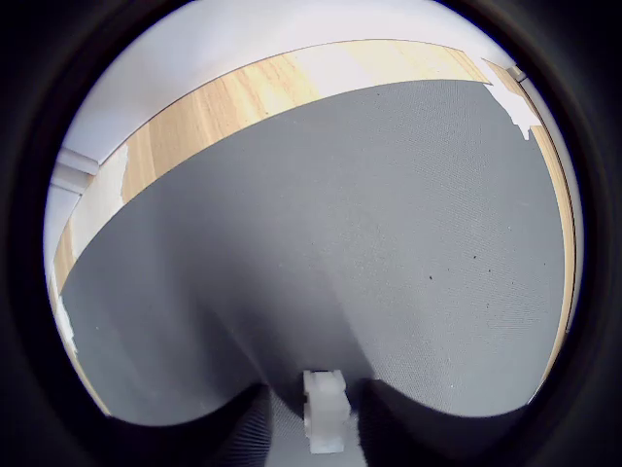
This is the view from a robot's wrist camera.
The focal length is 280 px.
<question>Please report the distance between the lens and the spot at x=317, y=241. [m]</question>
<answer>Looks like 0.080 meters.</answer>
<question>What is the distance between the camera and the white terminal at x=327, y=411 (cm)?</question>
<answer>The white terminal at x=327, y=411 sits about 5.6 centimeters away.</answer>
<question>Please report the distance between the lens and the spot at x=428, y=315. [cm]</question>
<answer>I'd estimate 8.1 centimeters.</answer>
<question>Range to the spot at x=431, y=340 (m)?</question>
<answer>That's 0.081 meters.</answer>
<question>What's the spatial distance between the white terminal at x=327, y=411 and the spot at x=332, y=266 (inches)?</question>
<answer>approx 1.7 inches</answer>
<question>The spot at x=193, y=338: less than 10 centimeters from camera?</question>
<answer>Yes</answer>
